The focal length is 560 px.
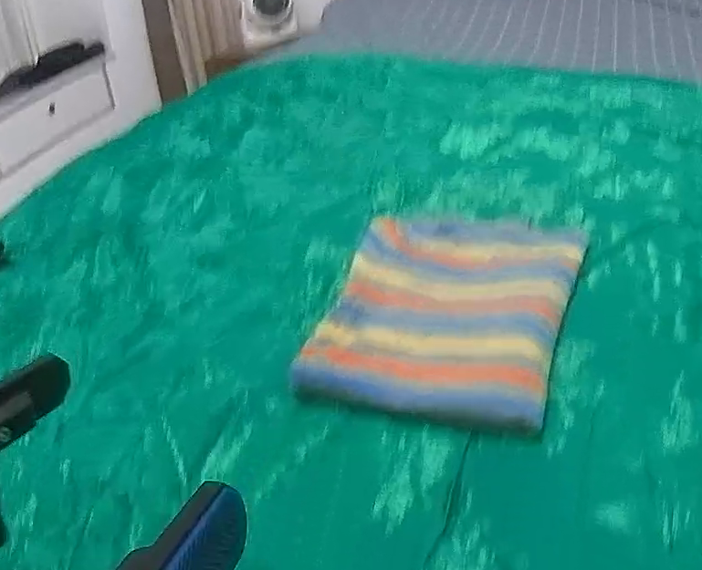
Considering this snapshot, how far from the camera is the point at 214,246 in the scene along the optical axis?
2.027 ft

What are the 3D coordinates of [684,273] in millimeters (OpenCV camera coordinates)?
(299, -15, 445)

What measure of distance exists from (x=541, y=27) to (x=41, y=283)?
1278mm

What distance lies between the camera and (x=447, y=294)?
462 mm

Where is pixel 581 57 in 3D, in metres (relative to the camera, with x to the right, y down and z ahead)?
(0.513, -0.545, 1.162)

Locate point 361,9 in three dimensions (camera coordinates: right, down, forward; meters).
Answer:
(-0.005, -0.876, 1.648)

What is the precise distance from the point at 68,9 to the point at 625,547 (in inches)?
104.64

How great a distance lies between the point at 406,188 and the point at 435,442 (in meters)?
0.38

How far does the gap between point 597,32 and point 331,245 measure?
42.90 inches

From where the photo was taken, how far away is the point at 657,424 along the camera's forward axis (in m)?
0.32

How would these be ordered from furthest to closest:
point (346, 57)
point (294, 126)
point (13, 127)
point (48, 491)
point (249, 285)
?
point (13, 127) → point (346, 57) → point (294, 126) → point (249, 285) → point (48, 491)

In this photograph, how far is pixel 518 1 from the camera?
1.42m

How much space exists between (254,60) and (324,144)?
0.84 m

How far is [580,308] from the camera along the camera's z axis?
43.2cm

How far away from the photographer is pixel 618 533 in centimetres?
26.9

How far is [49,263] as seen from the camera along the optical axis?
679mm

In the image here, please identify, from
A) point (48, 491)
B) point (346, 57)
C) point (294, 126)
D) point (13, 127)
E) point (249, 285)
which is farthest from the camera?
point (13, 127)

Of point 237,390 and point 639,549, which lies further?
point 237,390

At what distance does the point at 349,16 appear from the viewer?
1642mm

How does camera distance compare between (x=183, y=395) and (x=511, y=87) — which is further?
(x=511, y=87)

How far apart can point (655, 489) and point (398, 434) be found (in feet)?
0.56

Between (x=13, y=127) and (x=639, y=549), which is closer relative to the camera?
(x=639, y=549)

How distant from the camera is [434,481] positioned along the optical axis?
327mm
